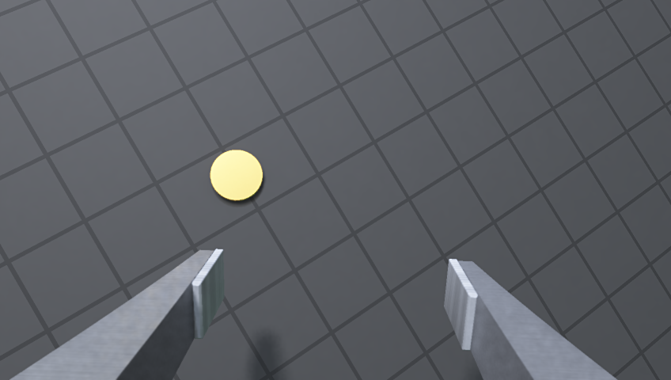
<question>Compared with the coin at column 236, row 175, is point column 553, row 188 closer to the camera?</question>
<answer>No.</answer>
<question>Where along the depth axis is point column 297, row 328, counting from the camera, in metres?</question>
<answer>It's about 0.168 m away.</answer>
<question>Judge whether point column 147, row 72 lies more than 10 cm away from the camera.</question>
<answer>Yes.</answer>
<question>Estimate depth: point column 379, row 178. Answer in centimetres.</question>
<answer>Close to 18.2 cm.</answer>
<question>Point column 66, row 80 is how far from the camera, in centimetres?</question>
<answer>It's about 16.5 cm away.</answer>
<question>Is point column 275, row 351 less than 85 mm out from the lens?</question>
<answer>No.</answer>
